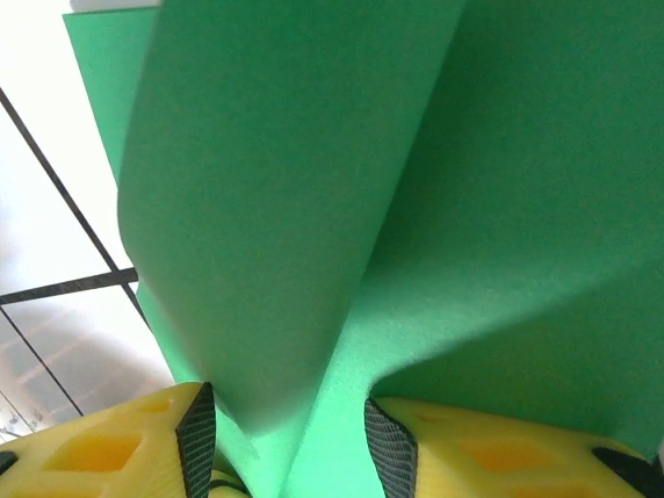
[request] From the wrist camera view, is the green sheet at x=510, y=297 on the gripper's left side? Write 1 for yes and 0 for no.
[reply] 0
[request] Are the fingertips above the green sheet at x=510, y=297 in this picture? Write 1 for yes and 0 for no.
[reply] 0
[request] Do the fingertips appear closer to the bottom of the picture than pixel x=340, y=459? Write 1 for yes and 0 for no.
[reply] 0
